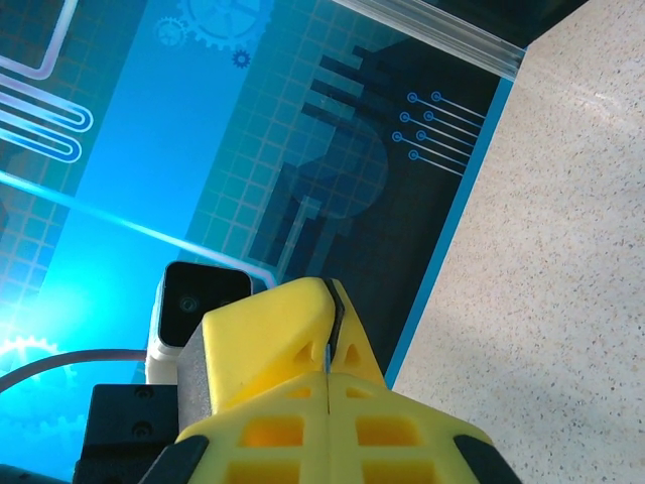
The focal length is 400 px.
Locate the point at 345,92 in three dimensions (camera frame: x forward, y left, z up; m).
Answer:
(0.677, -0.036, 0.264)

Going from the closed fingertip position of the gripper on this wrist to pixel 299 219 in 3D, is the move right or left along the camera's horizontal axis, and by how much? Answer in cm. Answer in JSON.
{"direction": "left", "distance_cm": 4.3}

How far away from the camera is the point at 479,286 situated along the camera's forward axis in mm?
490

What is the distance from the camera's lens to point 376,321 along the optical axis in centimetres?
70.5

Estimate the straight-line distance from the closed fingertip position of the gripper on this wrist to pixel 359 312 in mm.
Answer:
618

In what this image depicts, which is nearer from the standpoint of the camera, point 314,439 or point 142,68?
point 314,439

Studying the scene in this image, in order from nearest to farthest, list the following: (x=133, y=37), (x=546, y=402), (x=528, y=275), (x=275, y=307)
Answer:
1. (x=275, y=307)
2. (x=546, y=402)
3. (x=528, y=275)
4. (x=133, y=37)

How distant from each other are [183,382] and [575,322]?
322 mm

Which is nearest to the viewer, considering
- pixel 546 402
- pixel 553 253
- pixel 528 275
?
pixel 546 402

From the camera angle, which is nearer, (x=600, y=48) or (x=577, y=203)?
(x=577, y=203)

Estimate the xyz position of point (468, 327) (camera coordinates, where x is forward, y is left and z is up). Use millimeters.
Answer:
(480, -176, -99)

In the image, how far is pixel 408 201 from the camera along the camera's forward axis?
27.47 inches

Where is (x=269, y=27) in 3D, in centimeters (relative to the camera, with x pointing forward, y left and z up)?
(66.0, 9.2, 36.8)

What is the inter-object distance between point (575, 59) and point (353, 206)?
369 mm

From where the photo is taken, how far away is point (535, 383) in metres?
0.339

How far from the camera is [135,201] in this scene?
0.654 metres

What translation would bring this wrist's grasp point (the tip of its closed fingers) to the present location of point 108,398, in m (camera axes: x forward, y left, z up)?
(0.042, 0.076, -0.018)

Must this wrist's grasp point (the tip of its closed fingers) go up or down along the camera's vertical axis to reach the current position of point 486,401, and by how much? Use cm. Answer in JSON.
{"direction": "down", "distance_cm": 12.2}

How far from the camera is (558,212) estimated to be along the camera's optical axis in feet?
1.297

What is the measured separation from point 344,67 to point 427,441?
2.296 feet

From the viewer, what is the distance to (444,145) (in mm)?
697

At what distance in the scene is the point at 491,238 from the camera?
1.662 ft

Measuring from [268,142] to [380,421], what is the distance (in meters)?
0.644

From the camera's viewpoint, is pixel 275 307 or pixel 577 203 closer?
pixel 275 307

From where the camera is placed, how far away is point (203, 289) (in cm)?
18.5

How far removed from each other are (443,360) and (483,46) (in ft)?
1.715

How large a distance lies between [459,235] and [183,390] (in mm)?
550
